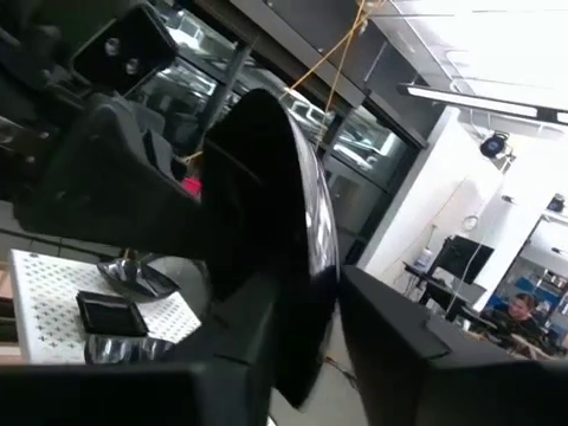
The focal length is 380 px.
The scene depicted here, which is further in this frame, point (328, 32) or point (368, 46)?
point (368, 46)

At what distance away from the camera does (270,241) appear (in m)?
0.114

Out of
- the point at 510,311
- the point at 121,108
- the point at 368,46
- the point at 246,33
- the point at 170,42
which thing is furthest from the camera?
the point at 368,46

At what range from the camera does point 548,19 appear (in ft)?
9.176

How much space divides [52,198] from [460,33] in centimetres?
406.7

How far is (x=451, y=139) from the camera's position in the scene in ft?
16.282

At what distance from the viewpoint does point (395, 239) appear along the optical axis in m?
5.120

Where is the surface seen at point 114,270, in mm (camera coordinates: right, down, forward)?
(-215, 73, 479)

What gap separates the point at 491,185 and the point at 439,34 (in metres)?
2.323

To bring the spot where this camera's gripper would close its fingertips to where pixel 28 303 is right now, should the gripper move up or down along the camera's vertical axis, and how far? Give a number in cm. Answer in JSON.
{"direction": "down", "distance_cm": 7.0}

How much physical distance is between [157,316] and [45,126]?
0.382 metres

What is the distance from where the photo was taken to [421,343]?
0.207 feet

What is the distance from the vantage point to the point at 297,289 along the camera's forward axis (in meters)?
0.097

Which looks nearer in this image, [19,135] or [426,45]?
[19,135]

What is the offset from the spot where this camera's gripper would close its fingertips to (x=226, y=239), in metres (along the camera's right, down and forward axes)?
(-0.031, -0.008, 0.041)

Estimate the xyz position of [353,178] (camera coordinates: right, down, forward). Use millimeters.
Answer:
(879, -444, 4902)

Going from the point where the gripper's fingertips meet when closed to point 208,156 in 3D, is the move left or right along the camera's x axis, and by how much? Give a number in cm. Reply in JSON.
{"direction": "left", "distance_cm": 3.7}

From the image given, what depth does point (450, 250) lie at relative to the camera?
3.346 meters

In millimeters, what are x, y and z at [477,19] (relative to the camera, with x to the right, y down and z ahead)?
(1599, -1601, 3171)

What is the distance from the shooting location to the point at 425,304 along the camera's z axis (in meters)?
3.657

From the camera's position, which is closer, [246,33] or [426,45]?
[246,33]

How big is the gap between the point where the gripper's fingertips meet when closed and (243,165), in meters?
0.045

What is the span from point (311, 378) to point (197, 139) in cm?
380.6

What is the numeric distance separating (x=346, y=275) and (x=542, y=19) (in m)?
3.616

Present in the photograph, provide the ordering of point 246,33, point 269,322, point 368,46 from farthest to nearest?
point 368,46, point 246,33, point 269,322

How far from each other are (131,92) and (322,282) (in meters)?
0.163

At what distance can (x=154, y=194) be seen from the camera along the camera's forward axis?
5.98 inches
